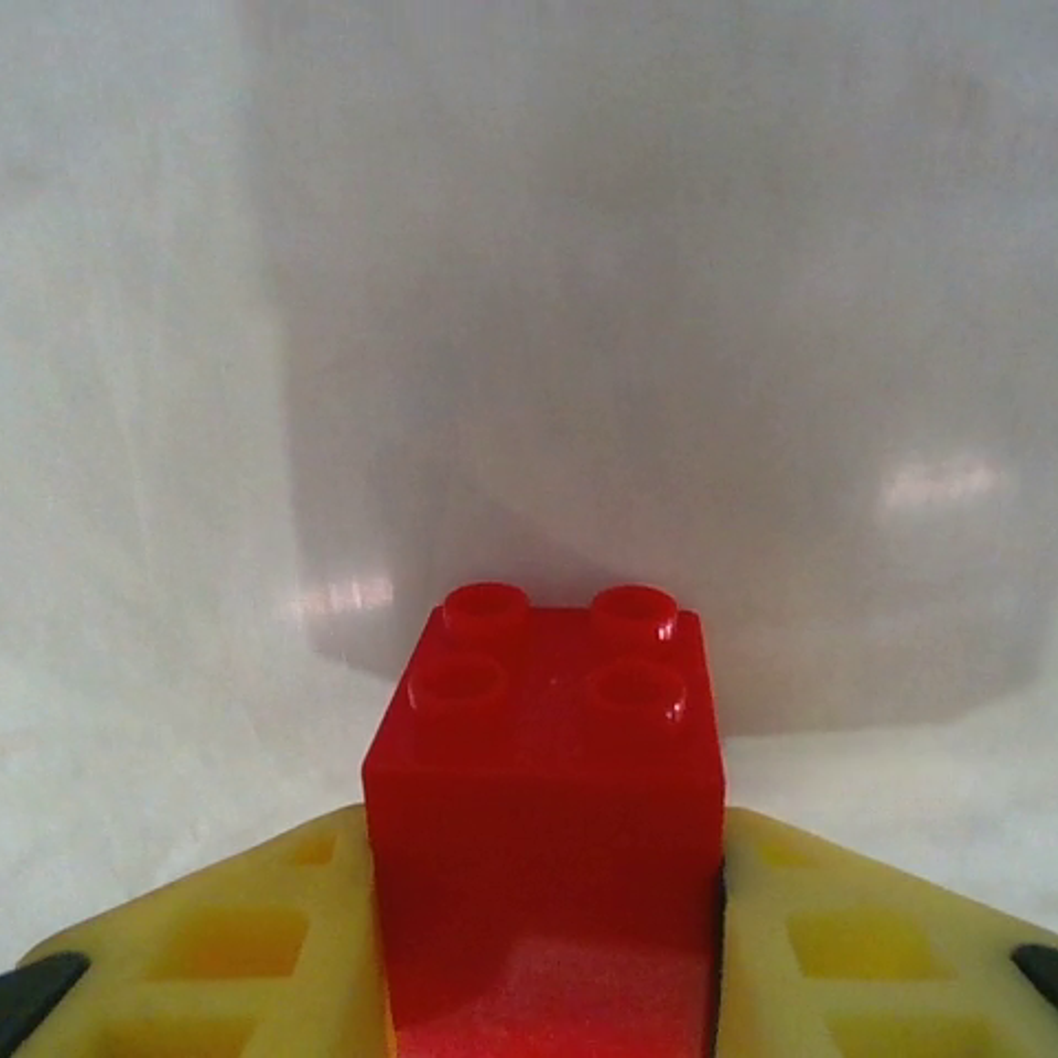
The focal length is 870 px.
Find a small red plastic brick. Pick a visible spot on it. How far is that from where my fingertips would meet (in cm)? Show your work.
Where the fingertips would meet: pixel (545, 858), depth ≈ 9.3 cm
Small red plastic brick: pixel (545, 770), depth ≈ 7.3 cm
Ahead = object depth - fingertip depth = 7.3 - 9.3 = -2.0 cm
Right of the fingertips ≈ 0.0 cm
Down from the fingertips ≈ -1.5 cm
Straight-line distance = √(ahead² + right² + down²) = √((-2.0)² + 0.0² + (-1.5)²) = 2.5 cm
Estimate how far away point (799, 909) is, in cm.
6.9
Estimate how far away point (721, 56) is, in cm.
7.8
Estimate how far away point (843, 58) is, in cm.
7.7
